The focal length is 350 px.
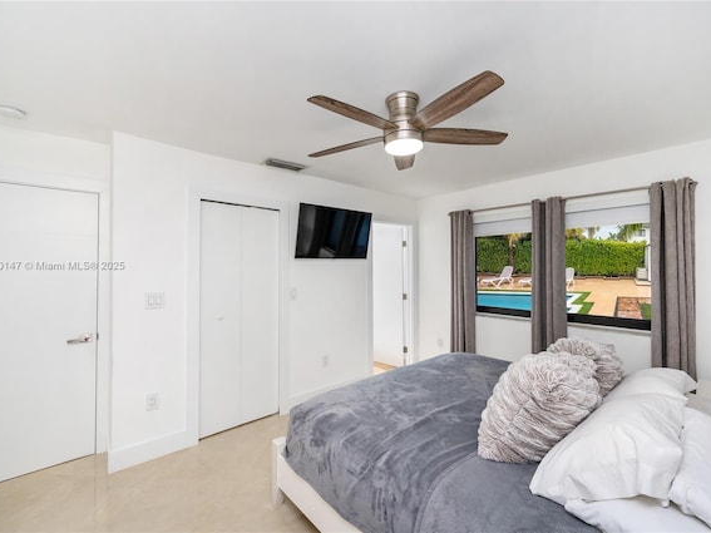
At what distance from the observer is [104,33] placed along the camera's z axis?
1509 mm

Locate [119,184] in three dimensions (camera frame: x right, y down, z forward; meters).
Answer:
(-1.72, -0.59, 2.60)

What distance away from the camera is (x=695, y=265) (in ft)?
8.82

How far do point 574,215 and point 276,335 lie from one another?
3181mm

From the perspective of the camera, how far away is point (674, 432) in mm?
1128

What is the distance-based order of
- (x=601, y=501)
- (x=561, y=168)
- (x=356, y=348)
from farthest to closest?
(x=356, y=348) > (x=561, y=168) > (x=601, y=501)

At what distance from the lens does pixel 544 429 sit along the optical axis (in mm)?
1362

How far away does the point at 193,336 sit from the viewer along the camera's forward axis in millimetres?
2919

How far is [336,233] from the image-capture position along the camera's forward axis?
3.80 m

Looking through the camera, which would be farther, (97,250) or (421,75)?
(97,250)

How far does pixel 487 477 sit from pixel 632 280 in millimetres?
2830

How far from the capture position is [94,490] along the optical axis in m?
2.31

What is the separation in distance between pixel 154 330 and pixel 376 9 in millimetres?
2620

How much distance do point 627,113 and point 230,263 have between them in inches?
126

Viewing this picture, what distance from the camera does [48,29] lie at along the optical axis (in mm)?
1499

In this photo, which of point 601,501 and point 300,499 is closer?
point 601,501

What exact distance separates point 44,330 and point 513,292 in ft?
14.2

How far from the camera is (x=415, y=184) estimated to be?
4.06 meters

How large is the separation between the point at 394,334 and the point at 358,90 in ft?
12.2

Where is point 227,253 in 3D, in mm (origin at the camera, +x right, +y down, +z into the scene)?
(-1147, -112, 3182)

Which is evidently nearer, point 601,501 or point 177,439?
point 601,501

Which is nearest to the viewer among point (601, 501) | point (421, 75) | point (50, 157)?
point (601, 501)

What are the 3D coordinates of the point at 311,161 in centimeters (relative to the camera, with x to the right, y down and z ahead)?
(-40, -96, 321)
